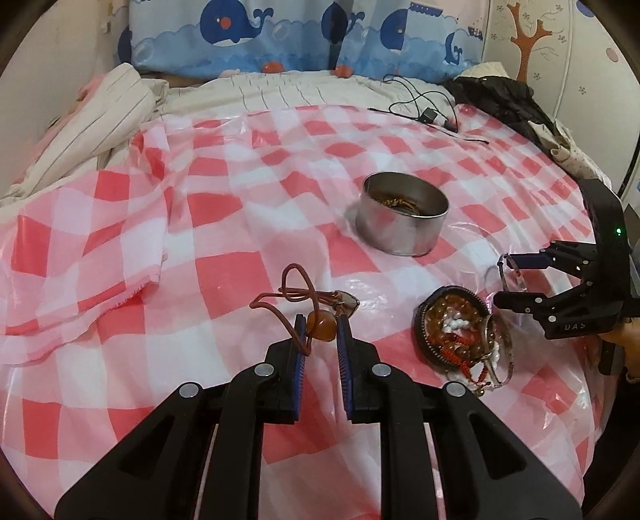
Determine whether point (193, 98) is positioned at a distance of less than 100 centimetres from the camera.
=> yes
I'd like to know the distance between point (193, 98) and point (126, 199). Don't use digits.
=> fifty centimetres
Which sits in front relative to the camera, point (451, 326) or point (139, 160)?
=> point (451, 326)
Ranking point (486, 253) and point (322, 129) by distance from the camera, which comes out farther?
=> point (322, 129)
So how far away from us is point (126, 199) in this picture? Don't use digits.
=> twenty-five centimetres
